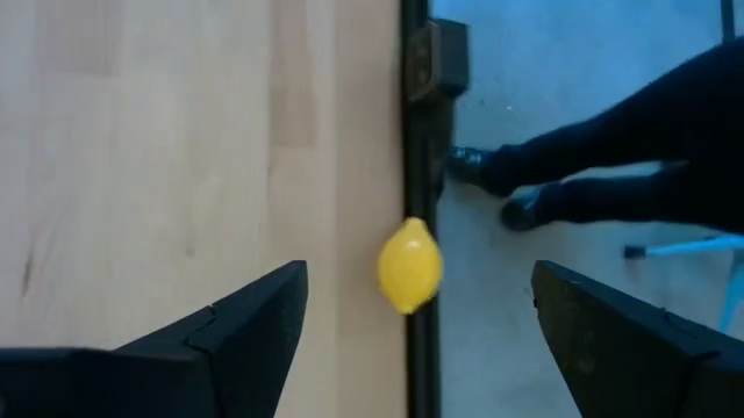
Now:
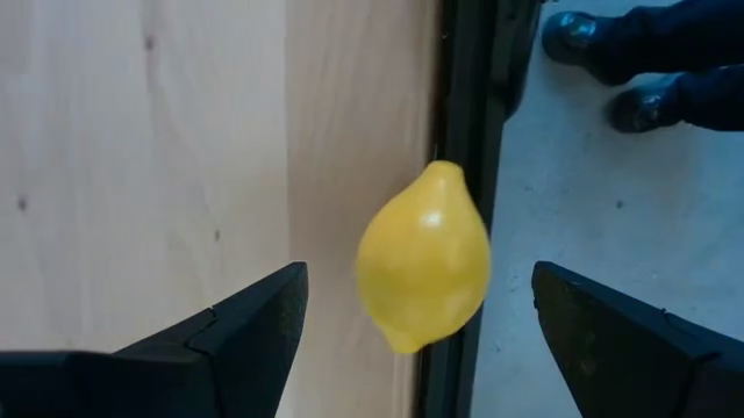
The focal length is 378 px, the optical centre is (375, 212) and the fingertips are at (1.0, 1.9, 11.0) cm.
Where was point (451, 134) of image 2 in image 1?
[415, 211]
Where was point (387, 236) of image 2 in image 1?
[391, 252]
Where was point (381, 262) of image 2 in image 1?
[389, 264]
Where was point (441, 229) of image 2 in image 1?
[418, 248]
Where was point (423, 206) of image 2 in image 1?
[409, 237]
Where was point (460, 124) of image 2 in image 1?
[419, 206]
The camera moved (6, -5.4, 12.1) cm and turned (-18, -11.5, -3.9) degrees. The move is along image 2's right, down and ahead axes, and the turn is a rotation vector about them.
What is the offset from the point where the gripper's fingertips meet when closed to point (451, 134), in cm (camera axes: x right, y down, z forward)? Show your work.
Same point in image 1: (415, 211)
Lens distortion: small
Corrected for the turn = (415, 211) rotated by (18, 11.5, 3.9) degrees = (504, 91)
Shift in x = 504 - 451 = 53 px
Pixels from centre = 504 - 375 = 129 px
Depth = (focal length * move right - pixels from centre * move ahead) / shift = (378 * 6 - 129 * 12.1) / 53 = (2268 - 1560.9) / 53 = 707.1 / 53 = 13.3 cm
Right of the camera = (x - centre x) * depth / focal length = (451 - 375) * 13.3 / 378 = 2.7 cm
Down from the camera = (y - centre y) * depth / focal length = (134 - 212) * 13.3 / 378 = -2.7 cm
From the fingertips = (right, down, depth) - fingertips = (2.7, -2.7, 13.3) - (1.0, 1.9, 11.0) = (1.7, -4.6, 2.3) cm
Would closing now pinch that exact spot? no
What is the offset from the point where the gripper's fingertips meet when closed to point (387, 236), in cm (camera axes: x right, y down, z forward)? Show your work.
Same point in image 1: (391, 252)
Lens distortion: small
Corrected for the turn = (391, 252) rotated by (18, 11.5, 3.9) degrees = (471, 135)
Shift in y = 135 - 236 = -101 px
Pixels from centre = 135 - 212 = -77 px
Depth = (focal length * move down - pixels from centre * move ahead) / shift = (378 * (-5.4) - (-77) * 12.1) / (-101) = (-2041.2 - (-931.7)) / (-101) = -1109.5 / (-101) = 11.0 cm
Right of the camera = (x - centre x) * depth / focal length = (387 - 375) * 11.0 / 378 = 0.3 cm
Down from the camera = (y - centre y) * depth / focal length = (236 - 212) * 11.0 / 378 = 0.7 cm
From the fingertips = (right, down, depth) - fingertips = (0.3, 0.7, 11.0) - (1.0, 1.9, 11.0) = (-0.7, -1.2, 0.0) cm
Would closing now pinch that exact spot? maybe
